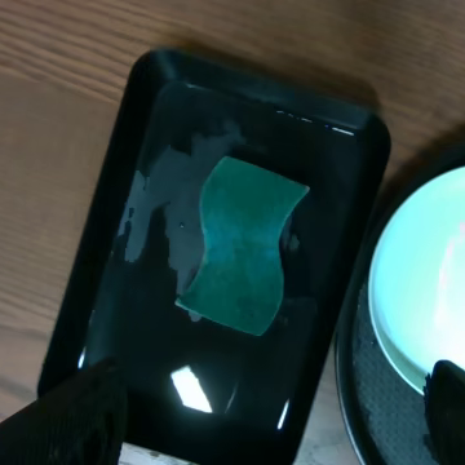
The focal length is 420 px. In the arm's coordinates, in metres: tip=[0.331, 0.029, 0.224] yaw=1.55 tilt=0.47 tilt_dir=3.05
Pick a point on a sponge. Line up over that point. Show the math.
Sponge: pixel (243, 246)
Going straight down, the gripper lands at: (264, 284)
Offset right in the image ≈ -0.016 m
Offset up in the image ≈ 0.028 m
Image right, in the arm's axes = (cos(yaw), sin(yaw)) = (cos(1.55), sin(1.55)) = (0.021, 1.000)
Image up, in the arm's axes = (-sin(yaw), cos(yaw)) = (-1.000, 0.021)
Move = offset right × image right + offset up × image up = -0.016 × (0.021, 1.000) + 0.028 × (-1.000, 0.021) = (-0.028, -0.015) m
New position = tip + move = (0.331, 0.029) + (-0.028, -0.015) = (0.303, 0.014) m
Length of the move = √((-0.028)² + (-0.015)²) = 0.032 m
Lined up before moving (within 0.02 m)? 0.032 ≥ 0.02, so no
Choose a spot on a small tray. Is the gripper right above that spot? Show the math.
Small tray: pixel (119, 336)
Going straight down, the gripper lands at: (264, 284)
Offset right in the image ≈ -0.113 m
Offset up in the image ≈ -0.045 m
Image right, in the arm's axes = (cos(yaw), sin(yaw)) = (cos(1.55), sin(1.55)) = (0.021, 1.000)
Image up, in the arm's axes = (-sin(yaw), cos(yaw)) = (-1.000, 0.021)
Move = offset right × image right + offset up × image up = -0.113 × (0.021, 1.000) + (-0.045) × (-1.000, 0.021) = (0.043, -0.114) m
New position = tip + move = (0.331, 0.029) + (0.043, -0.114) = (0.374, -0.085) m
Length of the move = √(0.043² + (-0.114)²) = 0.122 m
Lined up (within 0.02 m)? 0.122 ≥ 0.02, so no
